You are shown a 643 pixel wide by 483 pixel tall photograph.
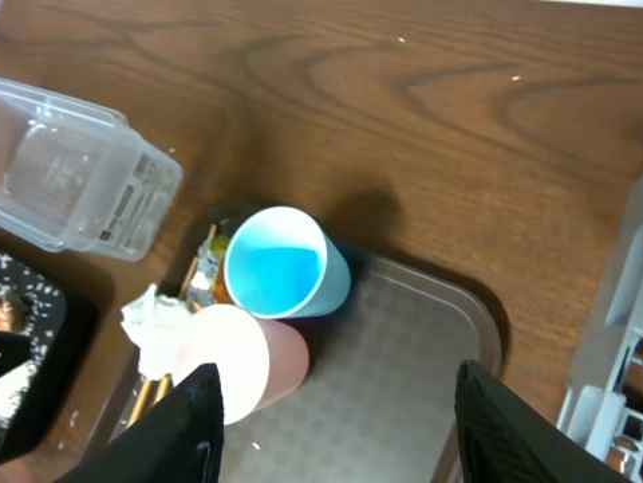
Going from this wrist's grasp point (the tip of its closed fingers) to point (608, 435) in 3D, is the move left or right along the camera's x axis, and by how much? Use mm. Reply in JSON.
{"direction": "right", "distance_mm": 125}

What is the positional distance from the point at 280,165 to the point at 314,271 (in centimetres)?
11.6

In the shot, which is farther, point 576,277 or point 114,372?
point 114,372

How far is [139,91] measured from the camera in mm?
530

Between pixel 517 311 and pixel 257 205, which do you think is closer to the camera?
pixel 517 311

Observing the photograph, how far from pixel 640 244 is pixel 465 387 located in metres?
0.199

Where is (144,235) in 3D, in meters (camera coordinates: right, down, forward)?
(-0.175, -0.006, 0.439)

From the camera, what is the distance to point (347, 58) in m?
0.424

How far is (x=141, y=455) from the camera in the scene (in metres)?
0.066

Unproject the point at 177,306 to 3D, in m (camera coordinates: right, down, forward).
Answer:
(-0.125, 0.057, 0.385)

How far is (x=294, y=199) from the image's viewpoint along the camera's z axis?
1.332 ft

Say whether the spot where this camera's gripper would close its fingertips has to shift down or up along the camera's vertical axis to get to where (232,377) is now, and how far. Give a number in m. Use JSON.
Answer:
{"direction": "down", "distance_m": 0.054}

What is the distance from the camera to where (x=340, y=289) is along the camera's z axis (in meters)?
0.328

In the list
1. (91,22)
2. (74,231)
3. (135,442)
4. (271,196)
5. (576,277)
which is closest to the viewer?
(135,442)

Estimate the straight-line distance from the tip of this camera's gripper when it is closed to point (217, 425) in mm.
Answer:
27

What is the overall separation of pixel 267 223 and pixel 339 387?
0.140 m

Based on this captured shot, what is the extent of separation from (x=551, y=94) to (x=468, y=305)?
18.3 cm

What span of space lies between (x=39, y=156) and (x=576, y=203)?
1.998 ft

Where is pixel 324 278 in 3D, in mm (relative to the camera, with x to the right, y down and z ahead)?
(3, 24, 284)

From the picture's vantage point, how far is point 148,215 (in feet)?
1.429

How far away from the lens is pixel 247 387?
0.913 ft

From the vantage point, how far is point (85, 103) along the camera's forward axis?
0.400m

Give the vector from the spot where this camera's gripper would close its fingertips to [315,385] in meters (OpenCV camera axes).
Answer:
(-0.009, 0.080, 0.253)

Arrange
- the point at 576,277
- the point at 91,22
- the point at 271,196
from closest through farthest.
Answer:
the point at 576,277, the point at 271,196, the point at 91,22

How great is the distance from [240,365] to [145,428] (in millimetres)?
220

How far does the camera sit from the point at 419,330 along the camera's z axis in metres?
0.328

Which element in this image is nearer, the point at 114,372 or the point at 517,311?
the point at 517,311
